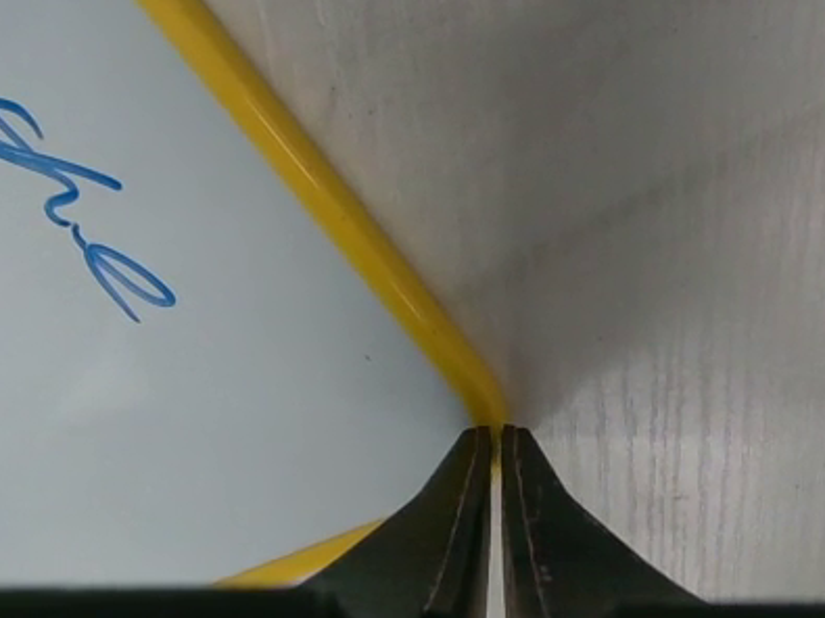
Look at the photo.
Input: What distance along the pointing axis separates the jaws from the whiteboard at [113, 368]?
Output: about 2 cm
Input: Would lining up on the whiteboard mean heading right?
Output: no
